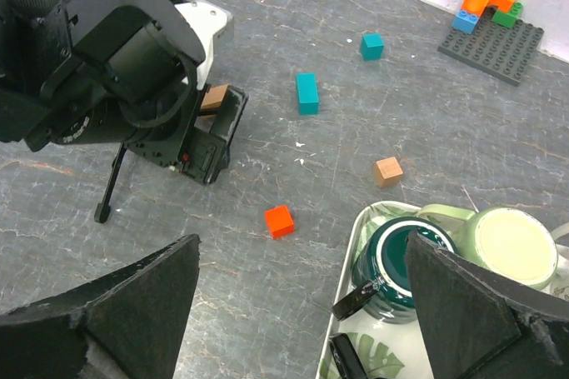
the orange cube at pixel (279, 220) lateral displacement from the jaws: left by 2.7 centimeters
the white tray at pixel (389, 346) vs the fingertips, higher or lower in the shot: lower
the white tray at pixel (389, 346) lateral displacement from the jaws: right by 8.5 centimeters
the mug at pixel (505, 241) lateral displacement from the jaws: right by 17.6 centimeters
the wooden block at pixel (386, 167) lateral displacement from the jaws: right by 9.7 centimeters
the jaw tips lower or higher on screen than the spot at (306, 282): higher
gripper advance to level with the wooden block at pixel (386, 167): 21.6 centimeters
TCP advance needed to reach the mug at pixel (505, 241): 8.9 centimeters
